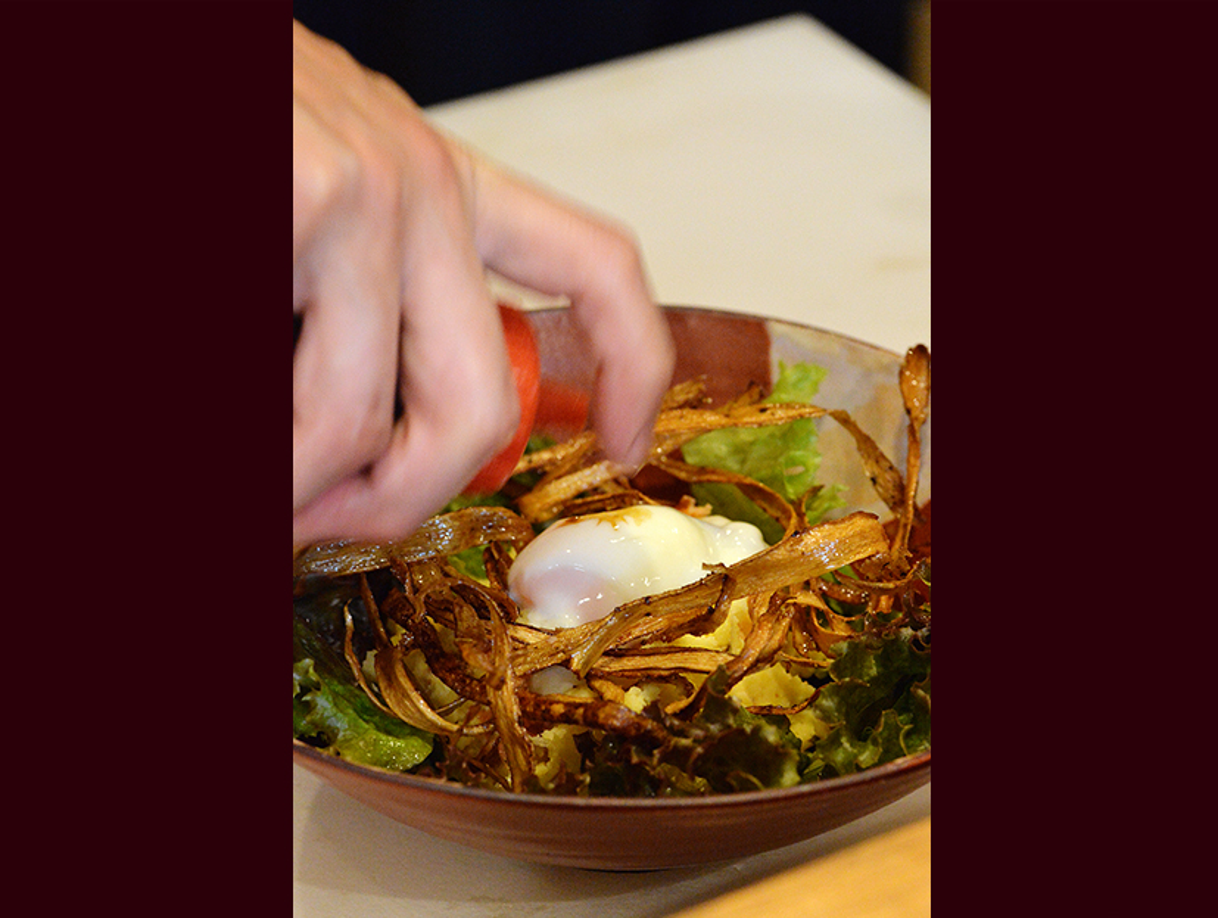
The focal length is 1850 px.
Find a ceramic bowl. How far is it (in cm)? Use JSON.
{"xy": [682, 815], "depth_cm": 41.9}
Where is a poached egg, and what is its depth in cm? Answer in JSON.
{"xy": [620, 560], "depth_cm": 52.7}
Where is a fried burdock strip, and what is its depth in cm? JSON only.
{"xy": [709, 591], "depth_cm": 48.7}
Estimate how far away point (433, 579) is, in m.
0.515
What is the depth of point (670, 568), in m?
0.531
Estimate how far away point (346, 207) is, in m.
0.326
